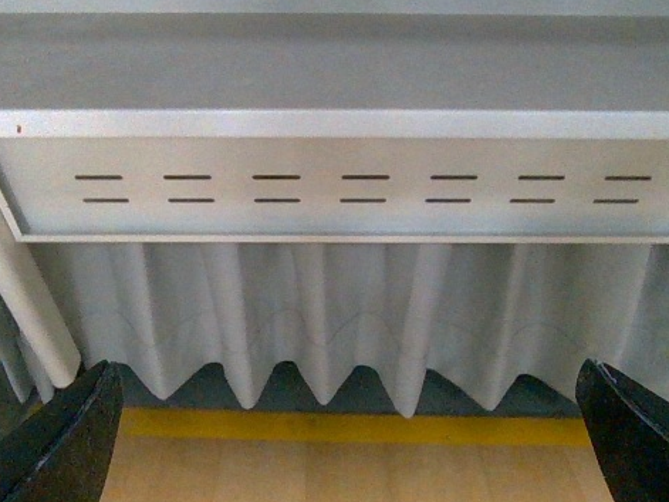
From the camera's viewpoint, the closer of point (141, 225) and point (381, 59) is point (381, 59).
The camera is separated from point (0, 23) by 482 mm.
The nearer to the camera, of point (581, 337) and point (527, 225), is point (527, 225).
